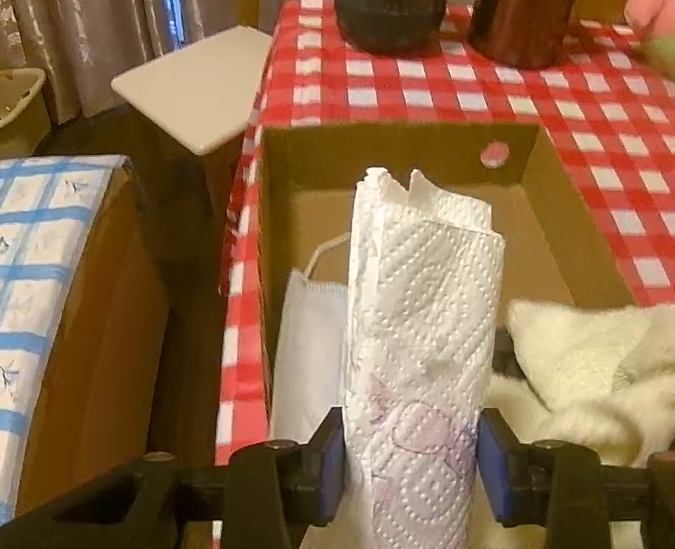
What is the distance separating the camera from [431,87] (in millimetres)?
536

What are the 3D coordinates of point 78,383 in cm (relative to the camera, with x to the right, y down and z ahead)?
(-39.1, 15.7, 75.2)

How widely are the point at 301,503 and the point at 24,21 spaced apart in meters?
1.906

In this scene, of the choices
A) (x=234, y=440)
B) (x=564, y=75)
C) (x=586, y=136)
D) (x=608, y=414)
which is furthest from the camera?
(x=564, y=75)

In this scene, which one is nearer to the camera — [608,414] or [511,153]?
[608,414]

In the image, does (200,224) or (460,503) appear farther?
(200,224)

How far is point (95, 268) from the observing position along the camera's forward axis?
32.51 inches

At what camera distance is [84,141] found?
65.84 inches

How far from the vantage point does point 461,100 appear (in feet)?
1.710

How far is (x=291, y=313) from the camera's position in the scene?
321mm

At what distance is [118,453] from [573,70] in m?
0.912

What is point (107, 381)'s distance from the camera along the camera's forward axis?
86.7cm

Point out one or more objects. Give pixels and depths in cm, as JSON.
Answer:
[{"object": "cardboard box", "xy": [549, 201], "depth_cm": 39.2}, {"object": "white face mask", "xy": [309, 350], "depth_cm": 29.1}, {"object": "folded paper towel", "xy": [422, 335], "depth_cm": 14.0}]

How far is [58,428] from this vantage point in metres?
0.674

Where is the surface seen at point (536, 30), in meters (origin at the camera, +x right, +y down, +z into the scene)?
(0.209, -0.270, 0.535)

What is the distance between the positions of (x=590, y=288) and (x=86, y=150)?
1.685 meters

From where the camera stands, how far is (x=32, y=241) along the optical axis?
0.776 metres

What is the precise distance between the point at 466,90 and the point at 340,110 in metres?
0.136
